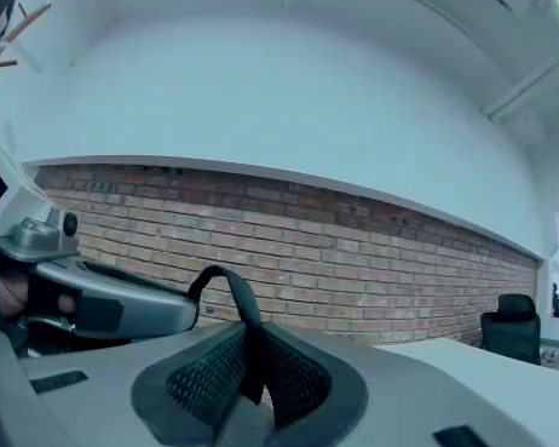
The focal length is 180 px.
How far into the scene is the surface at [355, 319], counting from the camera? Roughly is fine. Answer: The range from the camera to the surface at [355, 319] is 73cm.
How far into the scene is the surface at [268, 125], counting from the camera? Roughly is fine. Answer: The range from the camera to the surface at [268, 125] is 70cm.
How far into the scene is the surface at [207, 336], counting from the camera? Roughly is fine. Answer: The range from the camera to the surface at [207, 336] is 8cm.
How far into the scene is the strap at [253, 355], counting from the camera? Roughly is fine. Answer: The range from the camera to the strap at [253, 355] is 10cm.
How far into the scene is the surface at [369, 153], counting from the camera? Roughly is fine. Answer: The range from the camera to the surface at [369, 153] is 76cm.
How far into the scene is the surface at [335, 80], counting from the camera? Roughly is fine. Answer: The range from the camera to the surface at [335, 80] is 83cm.
